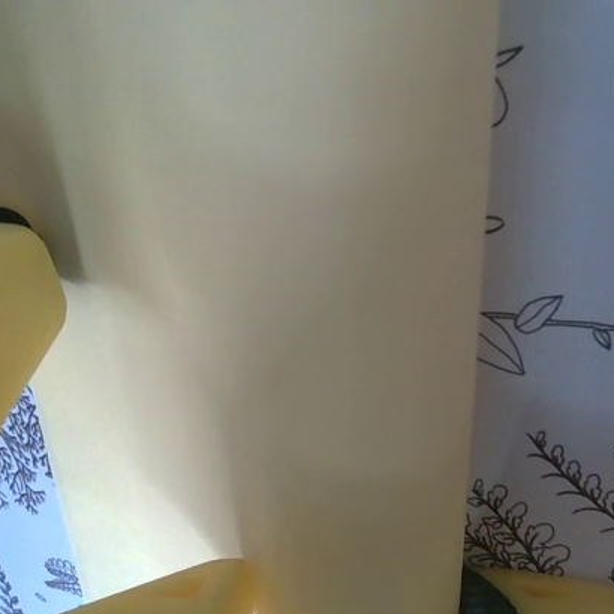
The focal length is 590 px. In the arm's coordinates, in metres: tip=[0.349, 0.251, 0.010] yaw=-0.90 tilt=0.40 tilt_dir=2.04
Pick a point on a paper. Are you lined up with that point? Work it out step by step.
Paper: pixel (312, 300)
Going straight down, the gripper lands at: (368, 581)
Offset right in the picture ≈ -0.006 m
Offset up in the picture ≈ 0.046 m
Picture right, in the arm's axes = (cos(yaw), sin(yaw)) = (cos(-0.90), sin(-0.90)) = (0.622, -0.783)
Picture up, in the arm's axes = (-sin(yaw), cos(yaw)) = (0.783, 0.622)
Move = offset right * picture right + offset up * picture up = -0.006 * (0.622, -0.783) + 0.046 * (0.783, 0.622) = (0.032, 0.033) m
Goal = tip + move = (0.349, 0.251) + (0.032, 0.033) = (0.381, 0.284) m
Length of the move = sqrt(0.032^2 + 0.033^2) = 0.046 m
Lined up (within 0.02 m)? 0.046 >= 0.02, so no
